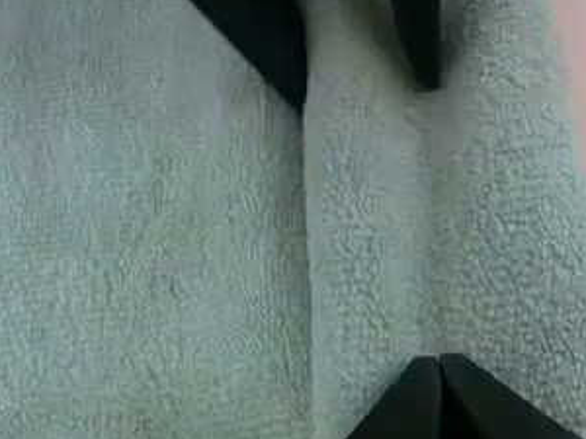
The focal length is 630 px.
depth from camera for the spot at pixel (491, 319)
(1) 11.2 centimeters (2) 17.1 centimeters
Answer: 1
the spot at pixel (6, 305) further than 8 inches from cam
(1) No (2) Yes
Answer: 1
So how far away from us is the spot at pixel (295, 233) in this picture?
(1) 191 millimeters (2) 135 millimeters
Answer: 2
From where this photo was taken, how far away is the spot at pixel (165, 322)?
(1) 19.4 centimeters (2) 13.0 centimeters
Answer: 2
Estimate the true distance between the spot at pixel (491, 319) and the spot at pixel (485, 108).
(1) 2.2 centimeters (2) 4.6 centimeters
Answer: 2
